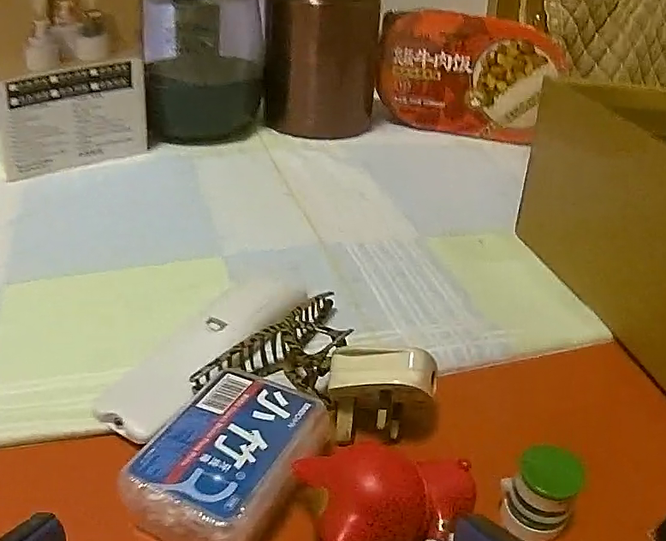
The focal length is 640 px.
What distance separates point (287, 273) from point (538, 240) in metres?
0.191

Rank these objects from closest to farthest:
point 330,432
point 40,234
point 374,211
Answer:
point 330,432 < point 40,234 < point 374,211

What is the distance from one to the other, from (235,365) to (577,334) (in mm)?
219

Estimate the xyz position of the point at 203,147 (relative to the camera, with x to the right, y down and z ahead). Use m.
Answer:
(-0.119, -0.118, 0.587)

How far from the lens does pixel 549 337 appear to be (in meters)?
0.383

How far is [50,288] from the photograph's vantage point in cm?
38.0

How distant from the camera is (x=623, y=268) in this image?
0.375 metres

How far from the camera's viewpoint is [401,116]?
2.193 feet

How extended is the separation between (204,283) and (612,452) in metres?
0.263

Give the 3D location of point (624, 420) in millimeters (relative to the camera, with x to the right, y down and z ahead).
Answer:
(166, 78, 327)

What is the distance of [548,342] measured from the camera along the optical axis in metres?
0.378

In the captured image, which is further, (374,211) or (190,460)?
(374,211)

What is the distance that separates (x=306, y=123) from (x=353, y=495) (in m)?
0.456

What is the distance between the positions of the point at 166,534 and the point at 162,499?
0.059ft

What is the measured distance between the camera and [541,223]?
0.456 meters

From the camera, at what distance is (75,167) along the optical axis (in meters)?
0.535

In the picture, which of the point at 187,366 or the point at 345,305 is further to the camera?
the point at 345,305

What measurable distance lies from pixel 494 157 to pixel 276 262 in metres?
0.305

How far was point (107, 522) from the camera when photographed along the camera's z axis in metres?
0.244

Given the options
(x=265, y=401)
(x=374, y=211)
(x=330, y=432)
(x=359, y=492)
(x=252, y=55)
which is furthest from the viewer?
(x=252, y=55)

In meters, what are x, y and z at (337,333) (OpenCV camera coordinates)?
(0.003, 0.034, 0.343)

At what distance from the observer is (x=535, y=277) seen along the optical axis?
443mm
